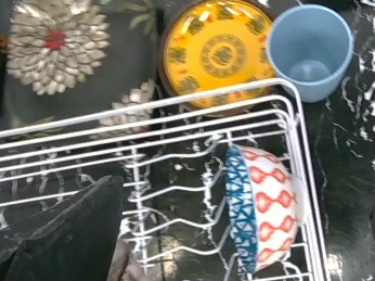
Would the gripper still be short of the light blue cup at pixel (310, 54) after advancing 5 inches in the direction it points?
yes
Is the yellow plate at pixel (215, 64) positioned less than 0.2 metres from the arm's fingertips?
no
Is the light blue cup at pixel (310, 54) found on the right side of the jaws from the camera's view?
yes
